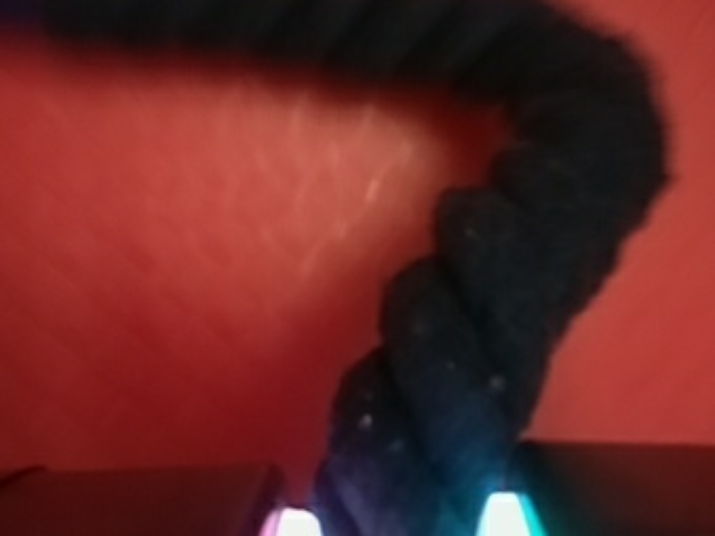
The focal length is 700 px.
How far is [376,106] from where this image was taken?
0.366ft

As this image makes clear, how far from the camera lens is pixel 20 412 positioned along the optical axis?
10.5 centimetres

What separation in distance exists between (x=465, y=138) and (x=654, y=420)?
59 millimetres

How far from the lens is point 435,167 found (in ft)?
0.370

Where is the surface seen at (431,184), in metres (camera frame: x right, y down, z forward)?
(0.012, -0.014, 0.113)

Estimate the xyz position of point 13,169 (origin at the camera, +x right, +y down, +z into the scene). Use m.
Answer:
(-0.052, -0.015, 0.104)

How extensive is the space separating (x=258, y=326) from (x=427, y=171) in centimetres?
3.7

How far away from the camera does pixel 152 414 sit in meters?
0.108

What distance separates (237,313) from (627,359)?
0.217ft

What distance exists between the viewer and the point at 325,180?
0.111m

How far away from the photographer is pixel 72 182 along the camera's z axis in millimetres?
105

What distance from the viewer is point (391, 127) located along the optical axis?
0.367 ft

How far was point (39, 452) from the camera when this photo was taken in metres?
0.106

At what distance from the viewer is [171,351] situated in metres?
0.108

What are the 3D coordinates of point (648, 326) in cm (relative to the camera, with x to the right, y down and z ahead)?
(5.0, 1.0, 11.8)

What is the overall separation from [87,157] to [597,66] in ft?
0.257
